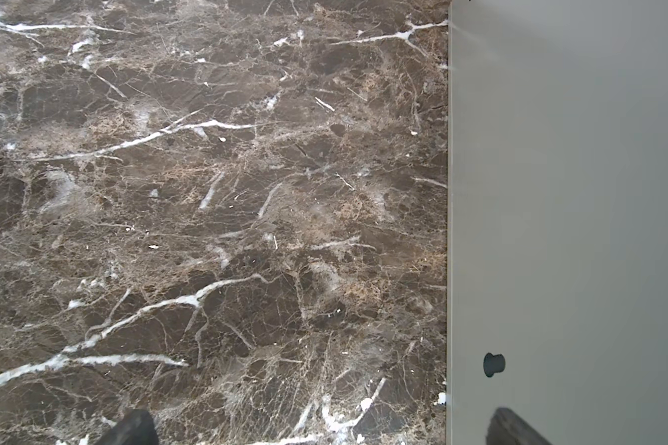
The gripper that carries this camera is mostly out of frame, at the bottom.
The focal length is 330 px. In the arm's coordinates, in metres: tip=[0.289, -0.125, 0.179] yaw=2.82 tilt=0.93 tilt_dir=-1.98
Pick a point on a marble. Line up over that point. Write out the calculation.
Marble: at (157, 200)
Going straight down, the gripper lands at: (289, 421)
Offset right in the picture ~ -0.125 m
Offset up in the picture ~ 0.169 m
Picture right, in the arm's axes = (cos(yaw), sin(yaw)) = (cos(2.82), sin(2.82)) = (-0.949, 0.316)
Picture up, in the arm's axes = (-sin(yaw), cos(yaw)) = (-0.316, -0.949)
Move = offset right * picture right + offset up * picture up = -0.125 * (-0.949, 0.316) + 0.169 * (-0.316, -0.949) = (0.065, -0.200) m
Target = tip + move = (0.289, -0.125) + (0.065, -0.200) = (0.354, -0.325) m
Distance to move = sqrt(0.065**2 + (-0.200)**2) = 0.210 m
Lined up to begin with (within 0.02 m)? 0.210 >= 0.02, so no
